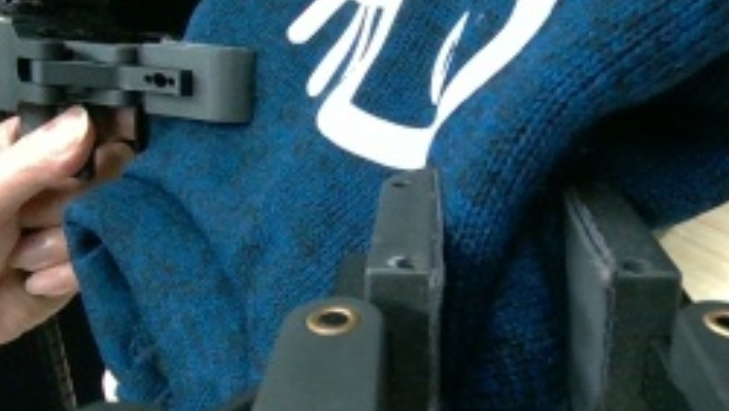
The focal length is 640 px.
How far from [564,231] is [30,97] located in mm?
203

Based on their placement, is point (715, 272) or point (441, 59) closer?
point (441, 59)

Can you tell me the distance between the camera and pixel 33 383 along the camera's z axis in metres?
1.146

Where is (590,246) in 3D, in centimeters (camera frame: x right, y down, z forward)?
(2.8, 0.5, 7.7)

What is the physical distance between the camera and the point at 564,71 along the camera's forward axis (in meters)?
0.084

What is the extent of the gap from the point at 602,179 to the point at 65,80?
18.9cm

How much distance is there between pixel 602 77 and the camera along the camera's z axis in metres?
0.081

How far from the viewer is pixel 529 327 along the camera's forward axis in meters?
0.086

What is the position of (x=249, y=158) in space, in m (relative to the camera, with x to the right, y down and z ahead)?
(-0.034, -0.014, 0.194)

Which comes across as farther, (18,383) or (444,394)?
(18,383)

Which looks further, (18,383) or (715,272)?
(18,383)

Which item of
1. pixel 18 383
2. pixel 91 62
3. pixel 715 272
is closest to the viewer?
pixel 91 62

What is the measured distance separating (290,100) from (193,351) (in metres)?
0.075

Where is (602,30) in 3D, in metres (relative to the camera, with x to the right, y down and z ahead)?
(0.032, -0.024, 0.082)

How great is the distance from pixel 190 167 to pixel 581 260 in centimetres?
16.3

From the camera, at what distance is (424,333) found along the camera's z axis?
7.3 cm

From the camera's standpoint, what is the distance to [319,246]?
143mm

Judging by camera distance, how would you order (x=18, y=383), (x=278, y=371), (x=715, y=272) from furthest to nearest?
(x=18, y=383), (x=715, y=272), (x=278, y=371)

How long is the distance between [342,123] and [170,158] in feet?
0.291

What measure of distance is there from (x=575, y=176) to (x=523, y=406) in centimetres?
3.4

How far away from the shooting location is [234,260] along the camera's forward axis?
181mm

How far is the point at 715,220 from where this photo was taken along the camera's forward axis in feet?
1.088

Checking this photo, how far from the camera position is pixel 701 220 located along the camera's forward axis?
336 mm
